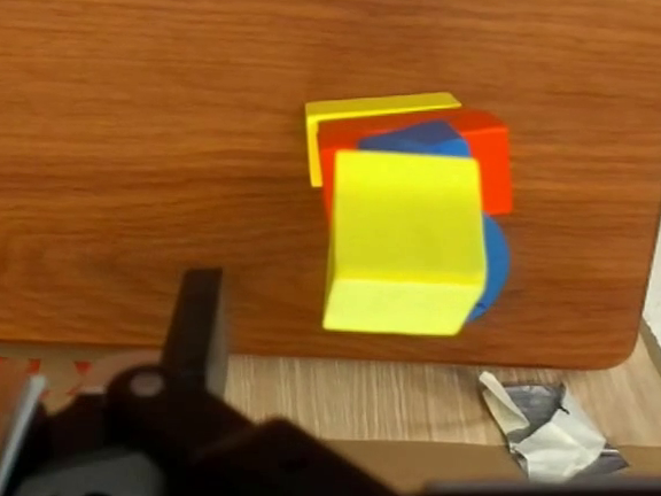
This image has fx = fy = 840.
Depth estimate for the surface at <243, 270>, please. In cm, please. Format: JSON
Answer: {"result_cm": 36.9}
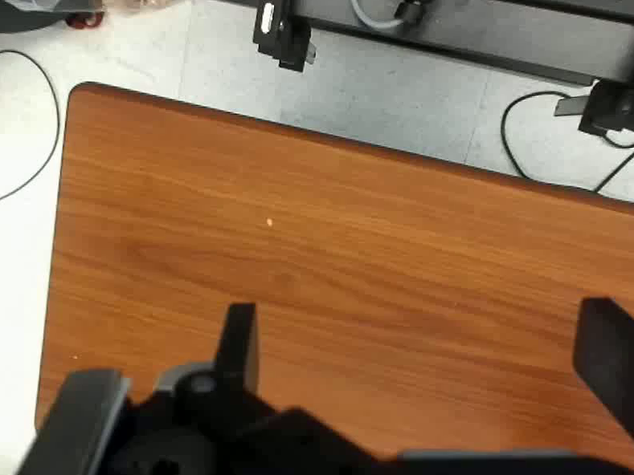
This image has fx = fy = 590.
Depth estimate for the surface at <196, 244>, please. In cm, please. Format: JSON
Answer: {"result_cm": 50.7}
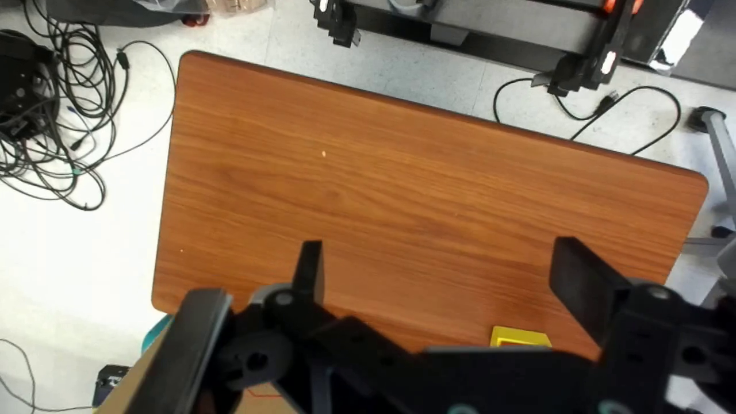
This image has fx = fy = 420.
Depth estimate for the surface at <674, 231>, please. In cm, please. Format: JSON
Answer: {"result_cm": 45.9}
